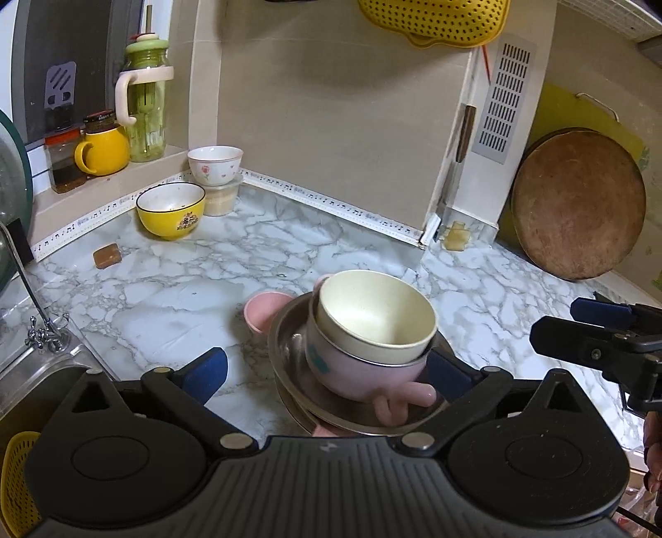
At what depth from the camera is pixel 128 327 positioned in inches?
13.87

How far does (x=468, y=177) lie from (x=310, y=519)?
2.422ft

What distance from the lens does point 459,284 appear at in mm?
545

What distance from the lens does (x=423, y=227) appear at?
0.514 metres

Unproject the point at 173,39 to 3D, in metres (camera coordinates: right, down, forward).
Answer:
(-0.326, -0.494, 0.447)

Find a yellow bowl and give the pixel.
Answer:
(171, 210)

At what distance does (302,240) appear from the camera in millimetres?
576

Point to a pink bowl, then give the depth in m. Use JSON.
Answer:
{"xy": [359, 372], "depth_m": 0.240}

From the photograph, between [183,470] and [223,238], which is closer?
[183,470]

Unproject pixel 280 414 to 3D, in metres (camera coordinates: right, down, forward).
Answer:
(-0.051, 0.148, 0.305)

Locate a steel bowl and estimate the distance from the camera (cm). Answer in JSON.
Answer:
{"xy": [289, 343], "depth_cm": 29.2}

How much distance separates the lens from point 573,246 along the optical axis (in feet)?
1.907

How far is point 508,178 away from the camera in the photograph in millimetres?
597

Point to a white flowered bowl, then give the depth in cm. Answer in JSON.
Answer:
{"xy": [215, 164], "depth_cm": 51.8}

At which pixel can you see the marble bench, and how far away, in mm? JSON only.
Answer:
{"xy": [198, 297], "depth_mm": 420}

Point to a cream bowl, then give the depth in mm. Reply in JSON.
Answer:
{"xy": [374, 318], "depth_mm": 332}

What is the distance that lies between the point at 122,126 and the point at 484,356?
2.331ft

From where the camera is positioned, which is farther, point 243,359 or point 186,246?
point 186,246

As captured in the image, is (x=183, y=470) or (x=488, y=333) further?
(x=488, y=333)

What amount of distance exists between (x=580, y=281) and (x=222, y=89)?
1026 mm

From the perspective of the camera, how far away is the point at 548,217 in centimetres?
58.2

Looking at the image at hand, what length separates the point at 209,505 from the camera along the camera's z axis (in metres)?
0.039

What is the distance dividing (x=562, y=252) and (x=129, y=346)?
2.904 ft
